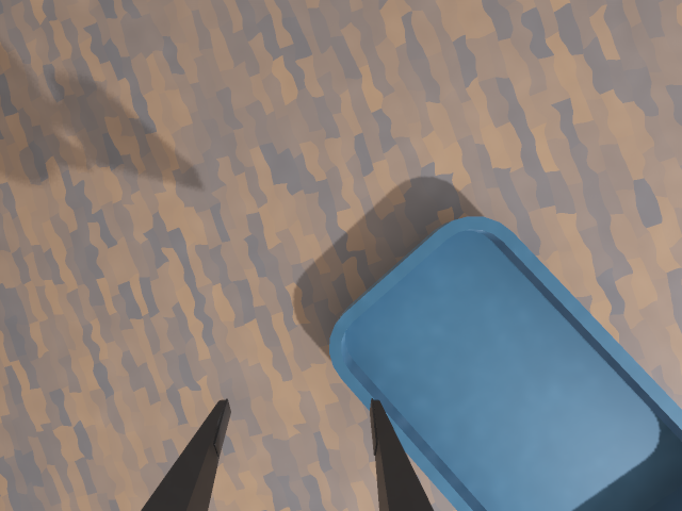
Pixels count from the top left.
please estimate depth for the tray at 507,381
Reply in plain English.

The camera is 199 millimetres from the tray at 507,381.

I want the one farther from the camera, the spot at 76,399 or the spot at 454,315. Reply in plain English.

The spot at 76,399 is more distant.

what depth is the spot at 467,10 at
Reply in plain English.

I'd estimate 196 millimetres.

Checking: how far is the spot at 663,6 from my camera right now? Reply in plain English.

182 millimetres.

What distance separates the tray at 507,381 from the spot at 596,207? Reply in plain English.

Roughly 111 millimetres.

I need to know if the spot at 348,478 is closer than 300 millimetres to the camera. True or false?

true

